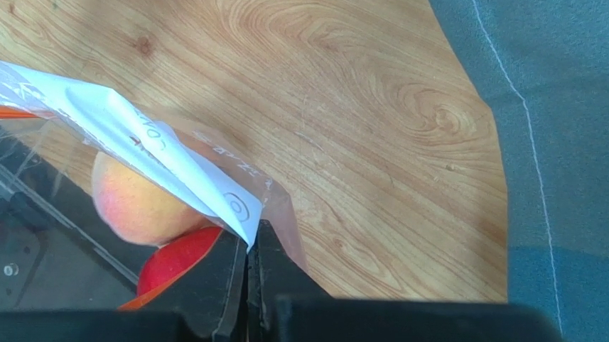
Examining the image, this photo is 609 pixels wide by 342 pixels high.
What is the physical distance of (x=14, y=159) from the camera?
0.34 metres

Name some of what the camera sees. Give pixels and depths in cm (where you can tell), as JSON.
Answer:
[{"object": "peach", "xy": [138, 201]}, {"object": "white label", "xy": [156, 153], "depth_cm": 11.8}]

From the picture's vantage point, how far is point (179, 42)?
301 millimetres

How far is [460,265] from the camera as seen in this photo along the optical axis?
0.26 m

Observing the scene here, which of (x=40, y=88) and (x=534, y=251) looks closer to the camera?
(x=40, y=88)

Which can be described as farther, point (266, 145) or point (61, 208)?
point (61, 208)

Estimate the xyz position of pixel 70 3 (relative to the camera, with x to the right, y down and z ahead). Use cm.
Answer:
(-17.4, -12.6, 32.3)

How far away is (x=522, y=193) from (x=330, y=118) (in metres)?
0.12

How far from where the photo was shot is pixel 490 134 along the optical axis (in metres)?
0.26

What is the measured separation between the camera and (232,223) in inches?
4.55

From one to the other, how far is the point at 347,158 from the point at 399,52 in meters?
0.07

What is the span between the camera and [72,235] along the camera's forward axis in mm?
329

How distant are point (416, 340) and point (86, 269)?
1.136 feet

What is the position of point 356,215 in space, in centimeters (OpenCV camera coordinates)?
(3.0, 2.6, 27.6)

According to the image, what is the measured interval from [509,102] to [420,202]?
9.2 cm

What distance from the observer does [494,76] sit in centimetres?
18.6

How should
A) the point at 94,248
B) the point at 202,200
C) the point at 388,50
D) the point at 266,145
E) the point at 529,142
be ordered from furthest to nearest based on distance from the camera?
the point at 94,248 > the point at 266,145 > the point at 388,50 > the point at 529,142 > the point at 202,200

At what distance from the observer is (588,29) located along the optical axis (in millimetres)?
144
